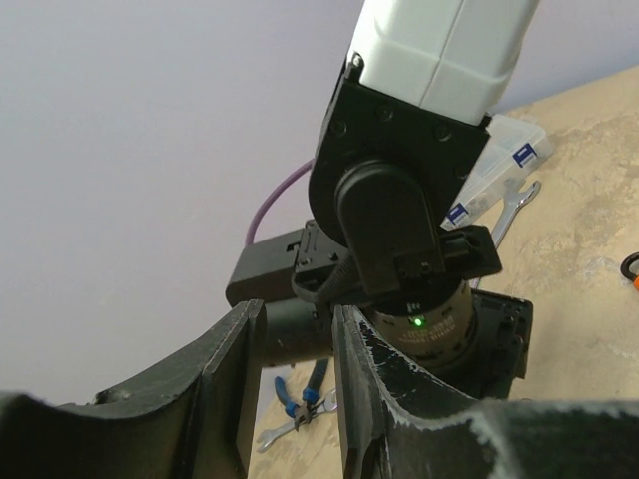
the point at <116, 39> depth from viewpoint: 61.4 cm
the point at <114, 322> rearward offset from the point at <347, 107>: 45.3 cm
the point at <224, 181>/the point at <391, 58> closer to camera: The point at <391, 58>
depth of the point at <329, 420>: 55.9 cm
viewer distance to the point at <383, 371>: 8.6 cm
